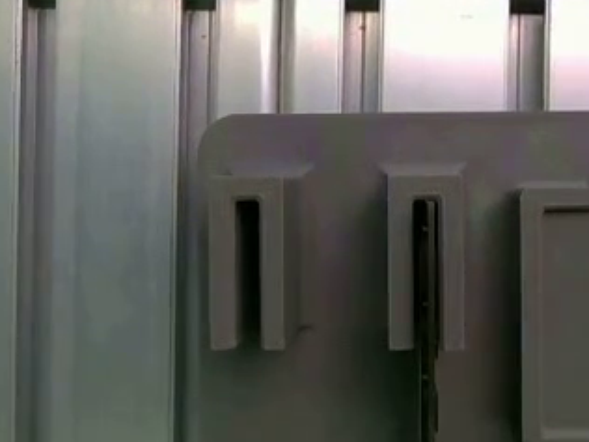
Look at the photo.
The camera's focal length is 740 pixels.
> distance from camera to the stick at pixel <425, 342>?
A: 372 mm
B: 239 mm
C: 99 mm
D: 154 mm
D
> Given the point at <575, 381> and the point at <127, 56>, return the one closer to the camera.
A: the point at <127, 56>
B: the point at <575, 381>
B
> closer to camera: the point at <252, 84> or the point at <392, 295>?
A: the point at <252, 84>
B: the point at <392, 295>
B
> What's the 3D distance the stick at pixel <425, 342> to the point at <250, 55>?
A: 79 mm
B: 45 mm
A
